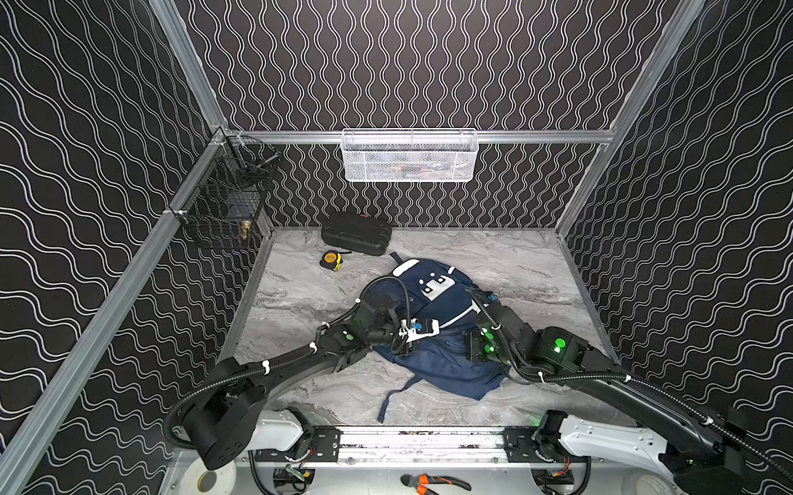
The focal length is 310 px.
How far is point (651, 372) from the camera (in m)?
0.813
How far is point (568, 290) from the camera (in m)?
1.049
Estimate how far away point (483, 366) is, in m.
0.757
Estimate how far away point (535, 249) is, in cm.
117.1
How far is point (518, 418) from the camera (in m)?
0.805
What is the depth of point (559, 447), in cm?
64.9
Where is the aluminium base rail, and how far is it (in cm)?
(523, 445), 75.3 cm
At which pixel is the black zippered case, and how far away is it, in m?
(371, 234), 1.126 m
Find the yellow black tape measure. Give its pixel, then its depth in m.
(333, 260), 1.089 m
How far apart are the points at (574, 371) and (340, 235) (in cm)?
85.2
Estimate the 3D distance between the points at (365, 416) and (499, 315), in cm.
49.1
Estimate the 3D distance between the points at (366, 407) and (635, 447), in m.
0.576
